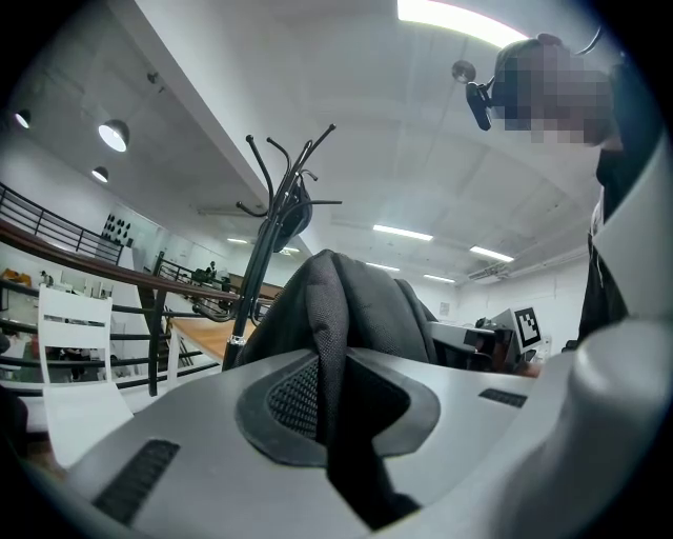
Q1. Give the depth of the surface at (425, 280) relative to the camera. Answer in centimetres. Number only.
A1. 590.8

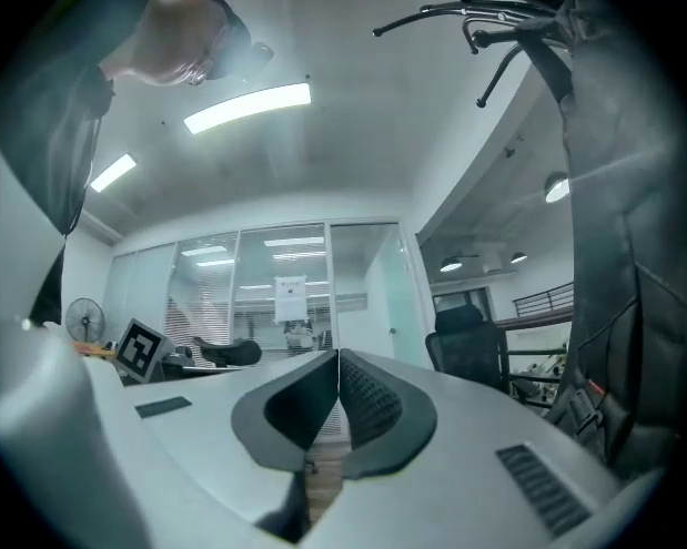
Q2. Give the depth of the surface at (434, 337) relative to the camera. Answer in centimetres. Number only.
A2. 109.9

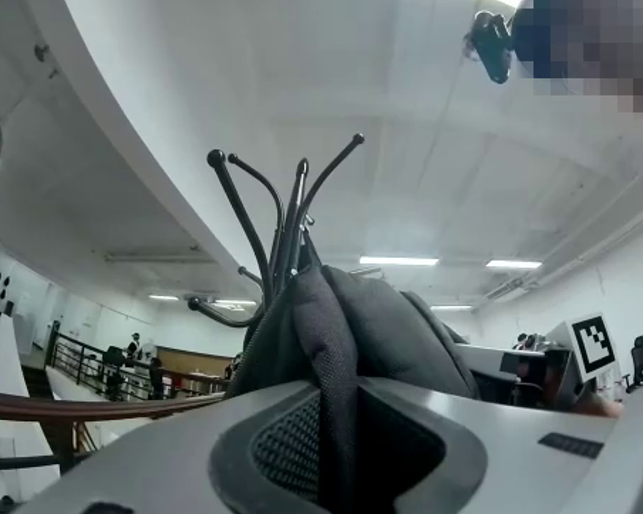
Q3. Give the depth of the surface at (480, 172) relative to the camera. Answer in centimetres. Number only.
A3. 245.1

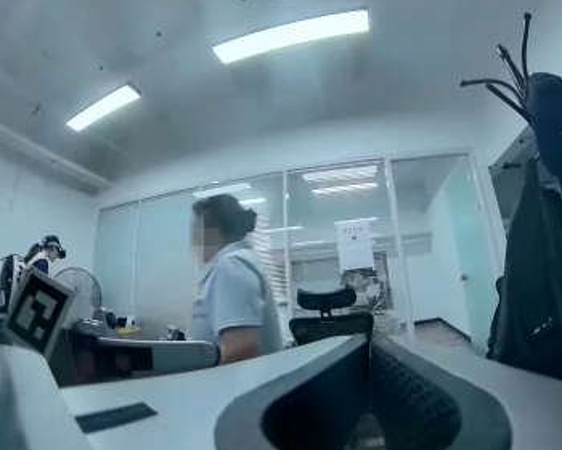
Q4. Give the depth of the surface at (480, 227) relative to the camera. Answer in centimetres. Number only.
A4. 175.6

